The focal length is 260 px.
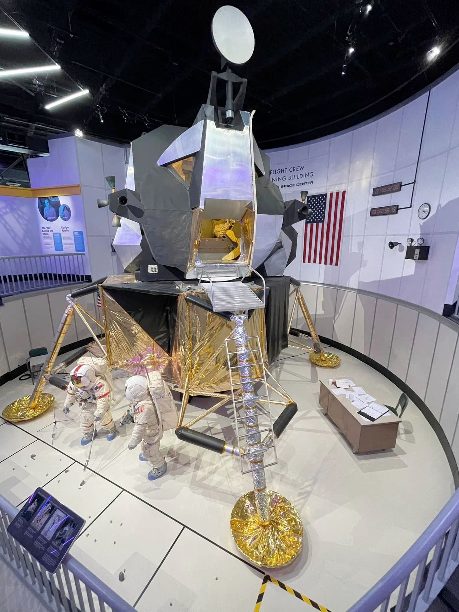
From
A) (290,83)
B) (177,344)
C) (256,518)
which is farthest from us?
(290,83)

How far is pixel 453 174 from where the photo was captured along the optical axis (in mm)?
4202

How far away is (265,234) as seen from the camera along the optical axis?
4.26 metres

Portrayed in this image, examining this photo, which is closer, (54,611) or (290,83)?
(54,611)

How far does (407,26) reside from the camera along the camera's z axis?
11.7 feet

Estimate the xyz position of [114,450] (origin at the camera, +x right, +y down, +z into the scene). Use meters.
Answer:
(-1.72, 2.15, 3.86)

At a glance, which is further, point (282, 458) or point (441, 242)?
point (441, 242)

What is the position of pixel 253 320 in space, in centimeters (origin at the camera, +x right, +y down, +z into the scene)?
(34, 21, 380)

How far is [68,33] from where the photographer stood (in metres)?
3.85

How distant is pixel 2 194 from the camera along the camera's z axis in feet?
24.5

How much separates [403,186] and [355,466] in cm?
519

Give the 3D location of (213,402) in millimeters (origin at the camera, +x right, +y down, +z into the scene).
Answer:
(-306, 1850, 4984)

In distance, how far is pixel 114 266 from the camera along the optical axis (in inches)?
321

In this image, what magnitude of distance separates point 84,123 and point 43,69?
201cm

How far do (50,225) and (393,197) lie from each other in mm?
9354

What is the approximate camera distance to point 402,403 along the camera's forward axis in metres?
4.06

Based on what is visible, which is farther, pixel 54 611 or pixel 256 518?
pixel 256 518

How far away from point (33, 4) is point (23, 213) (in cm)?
616

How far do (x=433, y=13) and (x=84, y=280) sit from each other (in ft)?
28.6

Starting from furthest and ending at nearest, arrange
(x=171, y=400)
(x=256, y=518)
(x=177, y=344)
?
(x=177, y=344) > (x=171, y=400) > (x=256, y=518)

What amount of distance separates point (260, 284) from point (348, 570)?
3268 millimetres

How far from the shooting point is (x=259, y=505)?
2615 mm

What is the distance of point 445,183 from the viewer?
4.34 m
